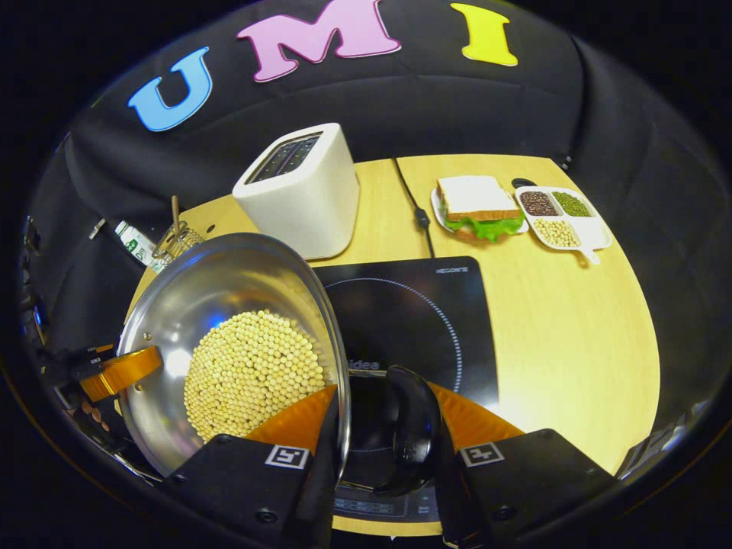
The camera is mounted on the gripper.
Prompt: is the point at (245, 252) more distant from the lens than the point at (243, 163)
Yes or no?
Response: no

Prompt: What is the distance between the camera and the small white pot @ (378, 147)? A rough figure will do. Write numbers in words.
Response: no small white pot in view

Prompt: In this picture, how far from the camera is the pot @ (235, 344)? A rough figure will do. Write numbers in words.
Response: twenty centimetres

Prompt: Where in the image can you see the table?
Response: (578, 335)

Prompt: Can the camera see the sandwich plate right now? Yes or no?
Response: yes

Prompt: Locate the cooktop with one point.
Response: (410, 320)

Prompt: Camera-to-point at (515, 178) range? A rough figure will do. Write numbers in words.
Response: thirty-nine centimetres

